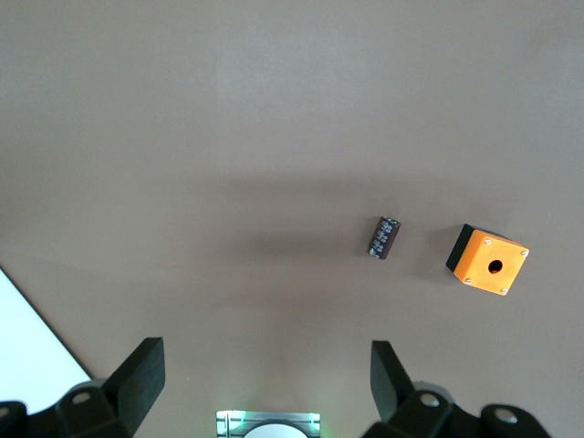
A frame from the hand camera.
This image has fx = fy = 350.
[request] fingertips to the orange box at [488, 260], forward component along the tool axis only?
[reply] Something like 13.2 inches.
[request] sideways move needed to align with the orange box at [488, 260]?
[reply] For the orange box at [488, 260]: 11.6 inches to the right.
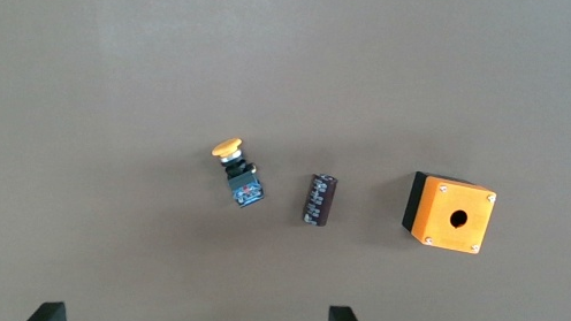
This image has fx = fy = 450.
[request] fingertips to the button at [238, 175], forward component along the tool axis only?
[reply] Something like 15.0 inches.
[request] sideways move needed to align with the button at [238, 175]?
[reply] For the button at [238, 175]: 1.0 inches to the right.
